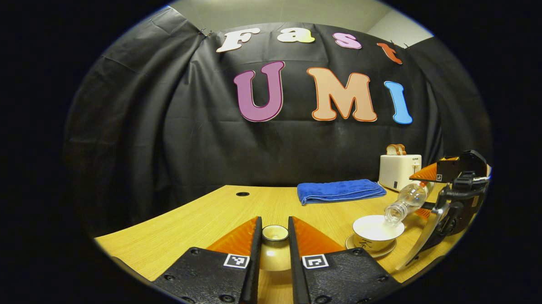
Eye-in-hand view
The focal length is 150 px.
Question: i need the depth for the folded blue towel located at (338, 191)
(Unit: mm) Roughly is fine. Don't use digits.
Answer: four hundred eighty-six millimetres

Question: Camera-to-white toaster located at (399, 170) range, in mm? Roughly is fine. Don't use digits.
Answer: three hundred seventy-three millimetres

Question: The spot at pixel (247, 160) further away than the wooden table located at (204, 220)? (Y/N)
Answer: Y

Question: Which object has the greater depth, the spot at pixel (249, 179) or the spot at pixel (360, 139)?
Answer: the spot at pixel (249, 179)

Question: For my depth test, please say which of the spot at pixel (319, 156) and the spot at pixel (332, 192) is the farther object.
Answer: the spot at pixel (319, 156)

